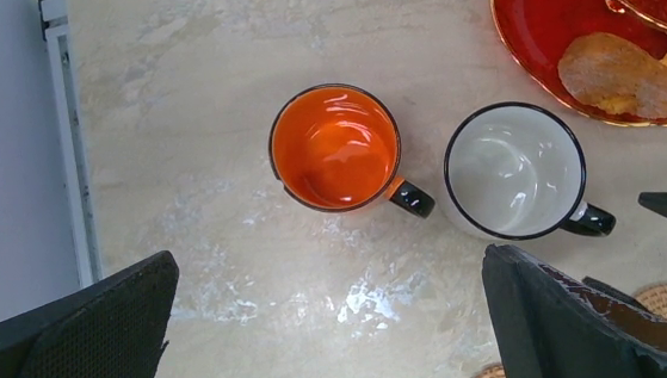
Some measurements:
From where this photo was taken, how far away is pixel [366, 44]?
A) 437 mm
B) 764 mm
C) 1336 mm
A
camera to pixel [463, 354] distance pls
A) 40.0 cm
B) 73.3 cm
A
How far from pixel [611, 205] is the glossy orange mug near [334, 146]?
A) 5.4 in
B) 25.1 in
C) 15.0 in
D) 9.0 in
D
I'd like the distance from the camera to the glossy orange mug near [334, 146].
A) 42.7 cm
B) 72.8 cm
A
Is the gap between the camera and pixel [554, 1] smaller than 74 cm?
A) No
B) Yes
B
